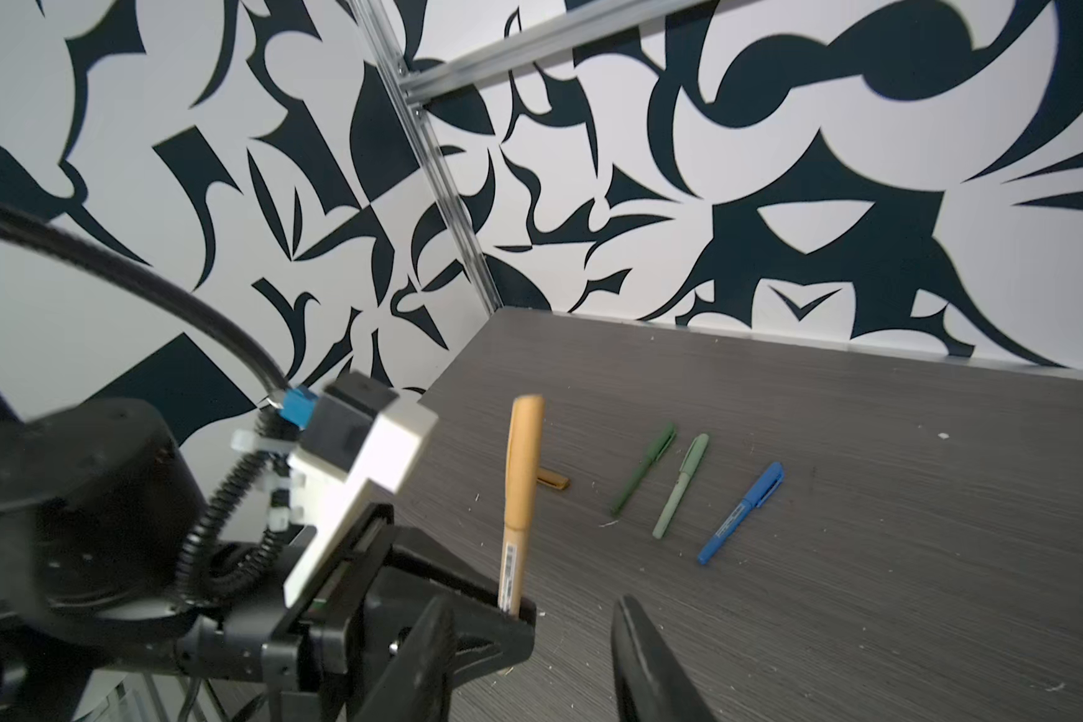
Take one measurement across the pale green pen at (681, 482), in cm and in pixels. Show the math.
Physical size ≈ 13.5 cm
Endpoints: (656, 538), (704, 433)
Size in the image = √((704 - 656)² + (538 - 433)²) = 115 px
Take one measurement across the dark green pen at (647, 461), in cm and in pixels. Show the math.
Physical size ≈ 13.3 cm
Endpoints: (610, 511), (674, 425)
Size in the image = √((674 - 610)² + (511 - 425)²) = 107 px
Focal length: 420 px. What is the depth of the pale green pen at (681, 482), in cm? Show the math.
Depth = focal length · physical size / size in the image = 420 · 13.5 / 115 = 49.3 cm
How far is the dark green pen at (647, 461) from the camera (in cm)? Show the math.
Depth = focal length · physical size / size in the image = 420 · 13.3 / 107 = 52.2 cm
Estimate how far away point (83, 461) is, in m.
0.158
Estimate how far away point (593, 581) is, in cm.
44.5
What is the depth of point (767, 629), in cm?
36.9
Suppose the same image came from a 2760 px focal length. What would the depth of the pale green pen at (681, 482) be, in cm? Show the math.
Depth = focal length · physical size / size in the image = 2760 · 13.5 / 115 = 324.0 cm
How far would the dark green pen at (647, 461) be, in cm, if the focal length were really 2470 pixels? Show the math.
Depth = focal length · physical size / size in the image = 2470 · 13.3 / 107 = 307.0 cm
